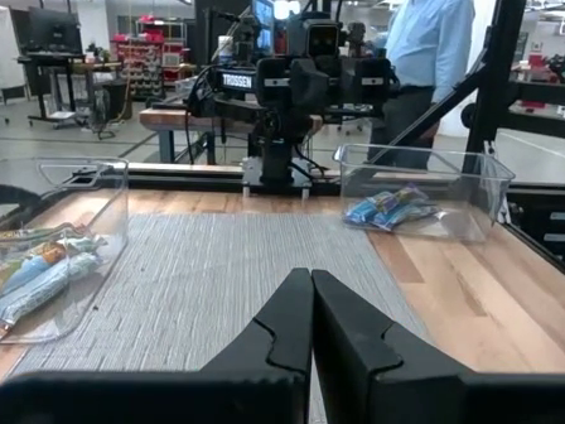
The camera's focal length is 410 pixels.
What distance separates the point at (73,196) from the camera? No need to be exact. Tell me briefly.
Around 0.69 metres.
Give me the range from the camera to the point at (44,210). No need to be exact. Tell me briefly.
Roughly 0.63 metres.
Judge whether the point at (503,258) lies more than 0.26 metres away from the camera. Write 1 for yes and 0 for no.
1
